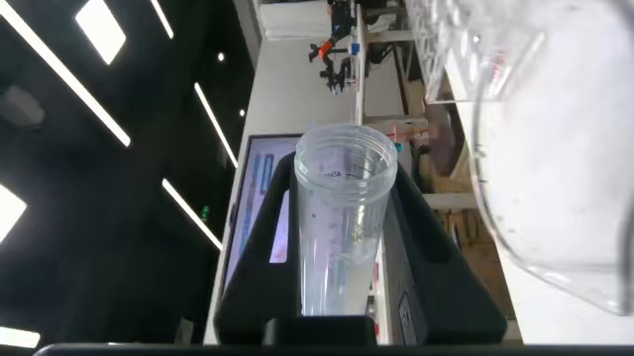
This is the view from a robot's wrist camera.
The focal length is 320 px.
Could you estimate how far the spot at pixel (x=183, y=130) is from the camera? Measure in m.
=> 5.11 m
Could you estimate how far the spot at pixel (x=174, y=286) is from the camera? Measure in m.
=> 4.91 m
Could you estimate how far the spot at pixel (x=161, y=231) is from the camera? Measure in m.
=> 4.67 m
Could you estimate how far the spot at pixel (x=118, y=319) is from the camera? Measure in m.
=> 3.99 m
Could you estimate how far the spot at pixel (x=137, y=189) is from the camera? Measure in m.
=> 4.28 m
Could you estimate how far the spot at pixel (x=378, y=303) is from the camera? Measure in m.
=> 1.49 m
Depth to the spot at pixel (x=233, y=222), please. Measure in m.
=> 3.13 m
